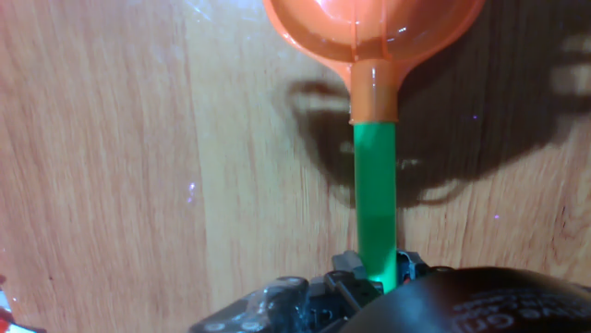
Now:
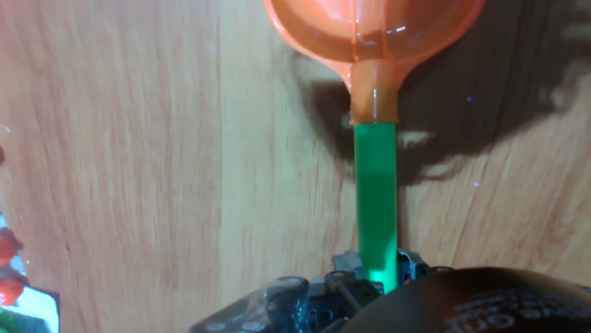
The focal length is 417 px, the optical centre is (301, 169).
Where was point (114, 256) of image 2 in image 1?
[99, 285]
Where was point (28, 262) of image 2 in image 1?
[14, 299]
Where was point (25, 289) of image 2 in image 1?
[11, 326]
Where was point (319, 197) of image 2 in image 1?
[307, 205]
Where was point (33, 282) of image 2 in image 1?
[19, 319]
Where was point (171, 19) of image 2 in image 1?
[134, 24]
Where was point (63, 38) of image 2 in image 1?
[29, 53]
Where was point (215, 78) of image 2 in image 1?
[185, 82]
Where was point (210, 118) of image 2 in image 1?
[184, 127]
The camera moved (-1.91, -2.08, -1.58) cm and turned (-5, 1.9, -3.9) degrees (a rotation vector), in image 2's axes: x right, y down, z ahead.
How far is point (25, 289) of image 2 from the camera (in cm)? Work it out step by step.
Match in image 1: (11, 326)
Lens distortion: small
With the camera's turn undone = (11, 326) rotated by (5, -1.9, 3.9) degrees = (-11, 269)
Parallax in x = -11 - 25 = -36 px
Pixels from centre = -11 - 301 = -312 px
Depth = (focal length × move right - pixels from centre × move ahead) / parallax = (417 × (-1.91) - (-312) × (-1.58)) / (-36) = (-796.47 - 492.96) / (-36) = -1289.43 / (-36) = 35.8 cm
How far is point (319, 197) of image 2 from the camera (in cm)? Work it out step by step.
Match in image 1: (307, 205)
Lens distortion: small
With the camera's turn undone = (307, 205) rotated by (5, -1.9, 3.9) degrees = (292, 168)
Parallax in y = 168 - 197 = -29 px
Pixels from centre = 168 - 169 = -1 px
Depth = (focal length × move down - pixels from centre × move ahead) / parallax = (417 × (-2.08) - (-1) × (-1.58)) / (-29) = (-867.36 - 1.58) / (-29) = -868.94 / (-29) = 30.0 cm
